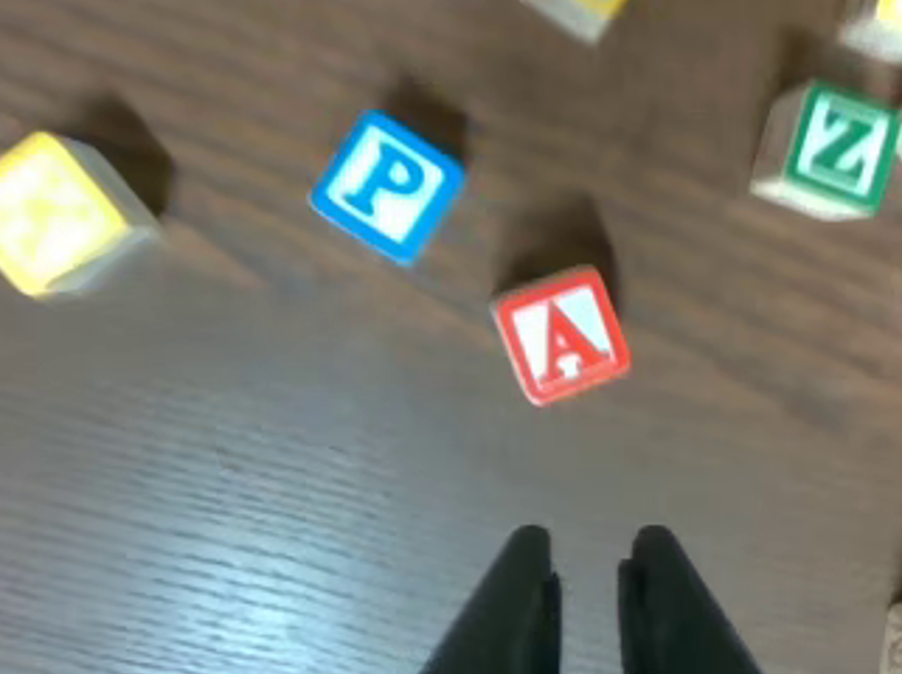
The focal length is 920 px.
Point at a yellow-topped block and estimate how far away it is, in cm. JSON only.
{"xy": [49, 212], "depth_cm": 22.6}
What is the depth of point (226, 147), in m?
0.262
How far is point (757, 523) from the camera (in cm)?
28.4
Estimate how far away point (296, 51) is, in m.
0.265
